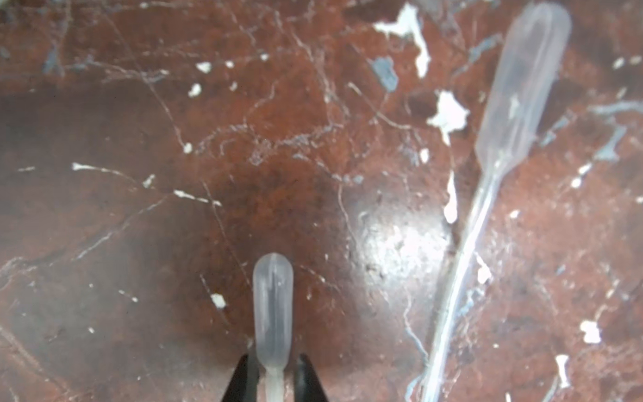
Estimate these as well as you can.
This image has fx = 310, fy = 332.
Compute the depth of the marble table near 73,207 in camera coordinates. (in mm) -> Approx. 82 mm
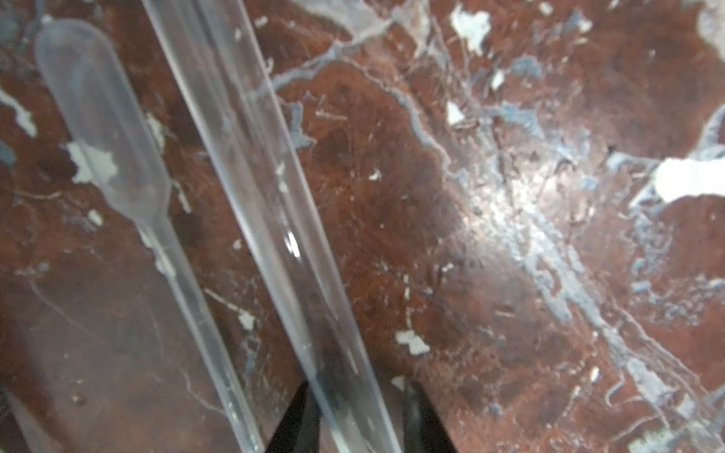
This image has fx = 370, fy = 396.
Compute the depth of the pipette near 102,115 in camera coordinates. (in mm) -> Approx. 74 mm
